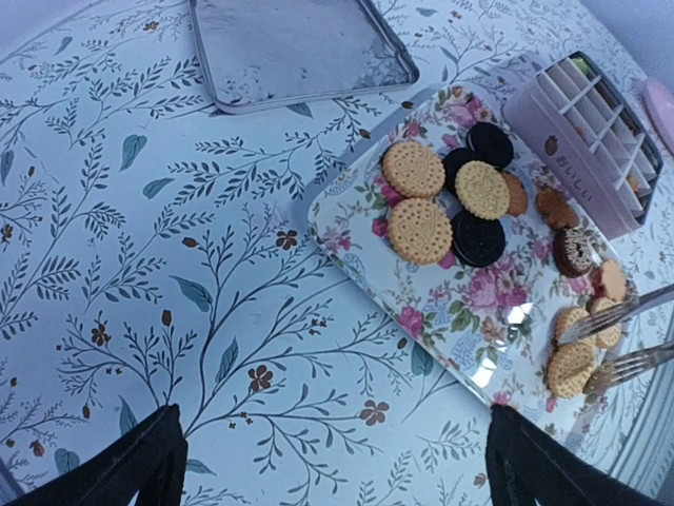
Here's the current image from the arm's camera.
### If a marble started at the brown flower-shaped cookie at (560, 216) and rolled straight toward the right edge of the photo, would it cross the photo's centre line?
no

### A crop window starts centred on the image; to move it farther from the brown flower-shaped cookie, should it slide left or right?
left

